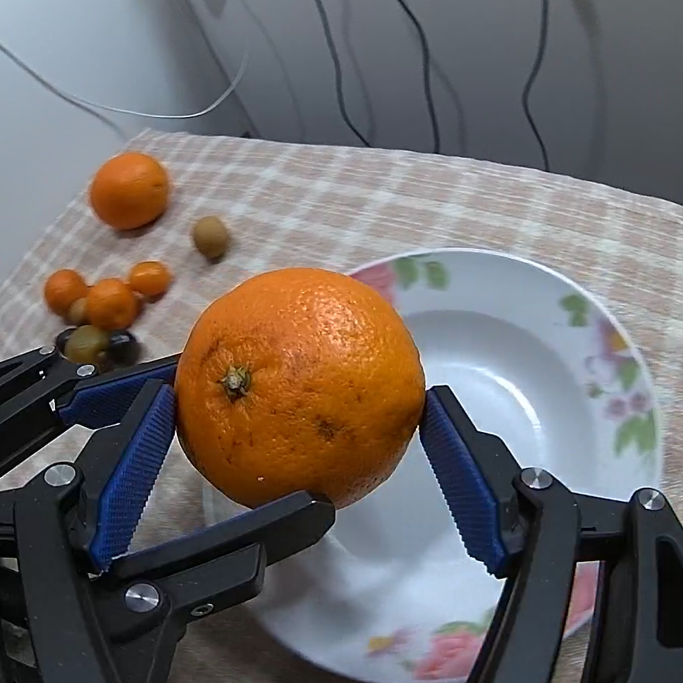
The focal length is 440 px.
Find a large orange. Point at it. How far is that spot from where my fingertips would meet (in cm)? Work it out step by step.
Where the fingertips would meet: at (297, 397), depth ~ 12.9 cm
Large orange: at (299, 375), depth ~ 9.7 cm
Ahead = object depth - fingertip depth = 9.7 - 12.9 = -3.2 cm
Right of the fingertips ~ 0.0 cm
Down from the fingertips ~ -1.4 cm
Distance = sqrt(ahead**2 + right**2 + down**2) = sqrt((-3.2)**2 + 0.0**2 + (-1.4)**2) = 3.5 cm
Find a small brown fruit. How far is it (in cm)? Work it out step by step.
Pixel: (210, 235)
Opposite edges: (199, 219), (223, 255)
Apparent span = sqrt((223 - 199)**2 + (255 - 219)**2) = 43 px
Actual span ~ 2.9 cm
Distance = focal length * actual span / apparent span = 440 * 2.9 / 43 = 29.7 cm
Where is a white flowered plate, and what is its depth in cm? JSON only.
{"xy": [386, 604], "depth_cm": 12.4}
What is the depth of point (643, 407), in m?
0.115
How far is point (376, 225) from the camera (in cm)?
26.3
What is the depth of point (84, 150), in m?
0.465
